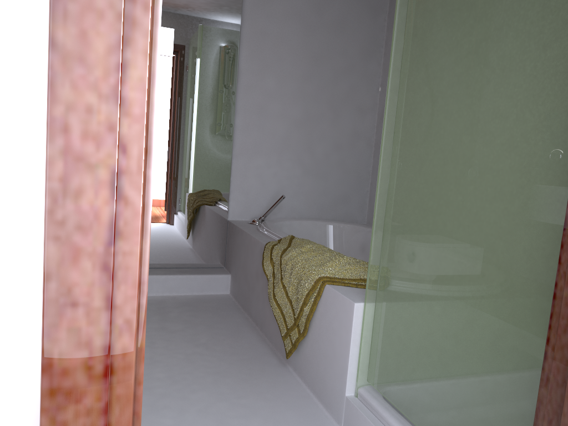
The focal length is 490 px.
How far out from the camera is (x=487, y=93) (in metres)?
1.18

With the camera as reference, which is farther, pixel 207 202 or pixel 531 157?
pixel 207 202

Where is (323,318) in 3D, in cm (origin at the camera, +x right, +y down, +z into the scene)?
(15, 40, 185)

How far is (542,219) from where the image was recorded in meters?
1.02

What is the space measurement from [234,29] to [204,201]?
3.61ft

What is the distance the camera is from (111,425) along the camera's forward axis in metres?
0.47

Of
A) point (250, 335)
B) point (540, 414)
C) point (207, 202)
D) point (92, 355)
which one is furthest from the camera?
point (207, 202)

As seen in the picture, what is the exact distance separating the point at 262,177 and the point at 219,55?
82 cm

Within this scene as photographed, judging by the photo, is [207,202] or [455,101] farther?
[207,202]

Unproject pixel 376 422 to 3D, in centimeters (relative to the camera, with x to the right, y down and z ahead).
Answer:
(28, 64, 151)

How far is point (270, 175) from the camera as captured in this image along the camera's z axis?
10.9 ft

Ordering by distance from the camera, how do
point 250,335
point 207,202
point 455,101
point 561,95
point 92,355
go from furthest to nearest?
point 207,202
point 250,335
point 455,101
point 561,95
point 92,355

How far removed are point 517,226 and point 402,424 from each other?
710mm

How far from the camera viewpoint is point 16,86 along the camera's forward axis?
1.45 ft

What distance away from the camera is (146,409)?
1717 mm

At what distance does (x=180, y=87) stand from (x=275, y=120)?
656 mm

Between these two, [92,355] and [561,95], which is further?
[561,95]

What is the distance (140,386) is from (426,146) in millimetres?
1112

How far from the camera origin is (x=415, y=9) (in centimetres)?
147

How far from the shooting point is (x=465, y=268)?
1.23 metres

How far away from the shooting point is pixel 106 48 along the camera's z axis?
16.4 inches

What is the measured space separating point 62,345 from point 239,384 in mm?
1614

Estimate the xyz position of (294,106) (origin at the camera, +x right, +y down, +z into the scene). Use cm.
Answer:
(7, -72, 332)
